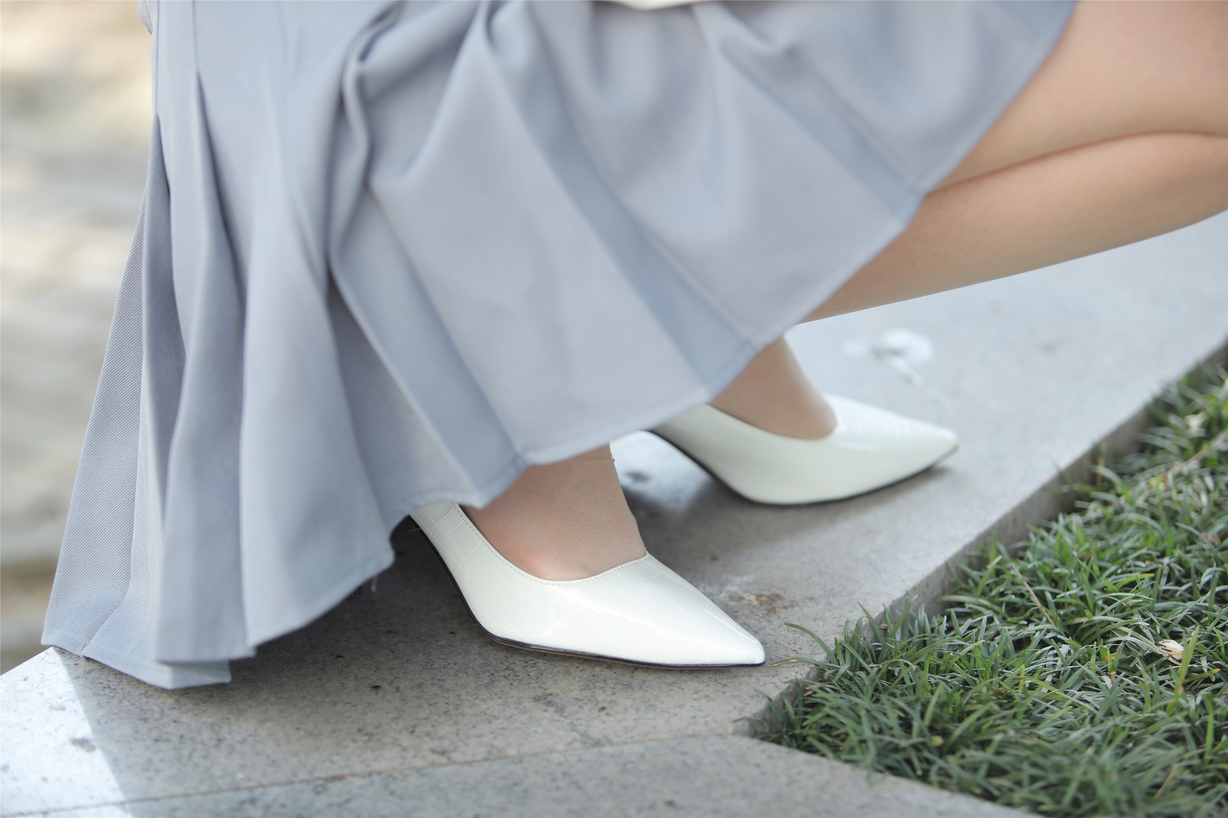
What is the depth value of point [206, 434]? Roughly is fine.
70 cm

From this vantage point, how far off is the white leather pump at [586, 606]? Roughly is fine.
78 cm

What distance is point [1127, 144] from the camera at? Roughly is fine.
74 cm

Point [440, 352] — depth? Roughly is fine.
69 cm

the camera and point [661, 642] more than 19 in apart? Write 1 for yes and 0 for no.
1

